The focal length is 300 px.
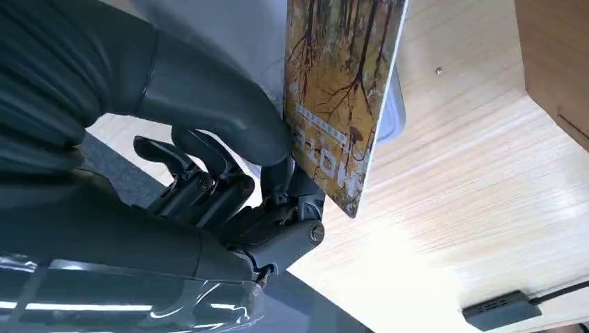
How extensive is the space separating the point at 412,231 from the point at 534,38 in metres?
0.163

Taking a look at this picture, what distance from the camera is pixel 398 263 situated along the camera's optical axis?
0.946 feet

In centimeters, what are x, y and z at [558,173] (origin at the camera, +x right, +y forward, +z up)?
(18.6, 21.0, -0.3)

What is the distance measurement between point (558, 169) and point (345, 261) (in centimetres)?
17.8

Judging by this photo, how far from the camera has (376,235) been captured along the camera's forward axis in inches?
10.03

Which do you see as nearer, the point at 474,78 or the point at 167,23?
the point at 167,23

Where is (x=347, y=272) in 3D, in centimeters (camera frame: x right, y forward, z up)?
(5.2, 29.7, -10.2)

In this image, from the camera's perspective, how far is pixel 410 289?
1.073ft

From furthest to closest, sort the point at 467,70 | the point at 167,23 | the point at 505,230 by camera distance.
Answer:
the point at 505,230 → the point at 467,70 → the point at 167,23

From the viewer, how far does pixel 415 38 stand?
148mm

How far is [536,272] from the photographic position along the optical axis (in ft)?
1.003

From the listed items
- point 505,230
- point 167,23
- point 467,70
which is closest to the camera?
point 167,23

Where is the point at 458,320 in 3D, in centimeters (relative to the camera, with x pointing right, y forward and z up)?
(21.0, 38.3, -19.5)

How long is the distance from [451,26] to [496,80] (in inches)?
1.74

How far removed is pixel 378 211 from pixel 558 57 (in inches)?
5.63

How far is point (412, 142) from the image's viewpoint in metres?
0.190

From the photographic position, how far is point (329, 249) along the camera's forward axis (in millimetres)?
267

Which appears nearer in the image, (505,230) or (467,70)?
(467,70)

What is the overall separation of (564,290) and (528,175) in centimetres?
20.9

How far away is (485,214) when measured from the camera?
0.239 m

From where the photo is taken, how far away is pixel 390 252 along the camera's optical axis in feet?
0.902

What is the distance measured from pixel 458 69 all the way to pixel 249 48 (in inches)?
4.36
